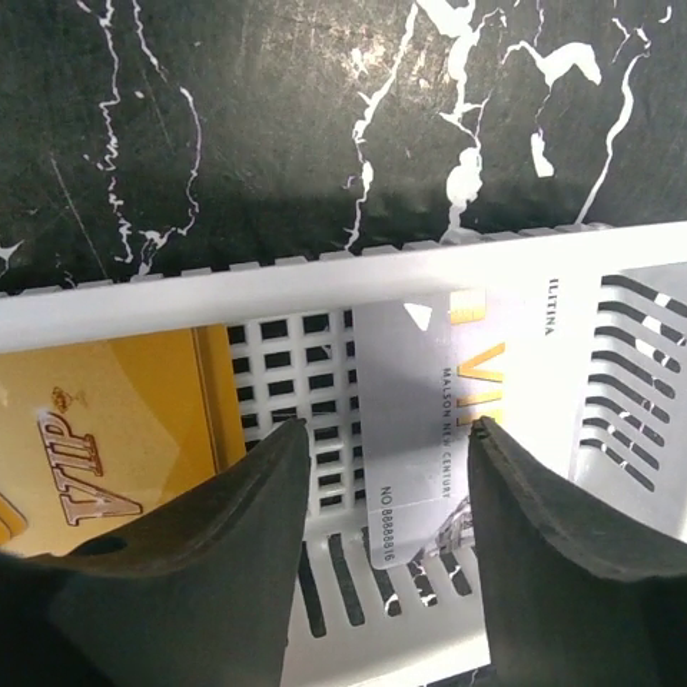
Tracing a straight line with your finger from the orange-gold card at pixel (75, 421) toward the whitish VIP card at pixel (467, 354), do you move left or right?
(A) right
(B) left
A

An arm moving in from the image's right side grabs the first object it reaches horizontally. Which is it, the orange-gold card at pixel (75, 421) or the whitish VIP card at pixel (467, 354)?
(A) the whitish VIP card
(B) the orange-gold card
A

